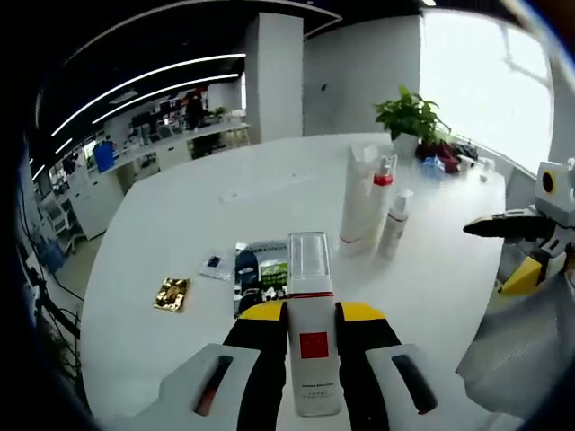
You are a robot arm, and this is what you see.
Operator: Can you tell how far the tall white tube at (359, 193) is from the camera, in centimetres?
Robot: Approximately 24.7 centimeters
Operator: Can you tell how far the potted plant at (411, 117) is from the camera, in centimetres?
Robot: Approximately 67.0 centimeters
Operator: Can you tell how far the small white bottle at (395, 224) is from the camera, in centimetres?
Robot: Approximately 26.4 centimeters
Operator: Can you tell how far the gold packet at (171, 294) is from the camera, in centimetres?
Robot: Approximately 23.4 centimeters
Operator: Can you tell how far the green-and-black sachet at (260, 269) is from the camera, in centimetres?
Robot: Approximately 28.8 centimeters
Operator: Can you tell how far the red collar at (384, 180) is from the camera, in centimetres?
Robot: Approximately 26.8 centimeters
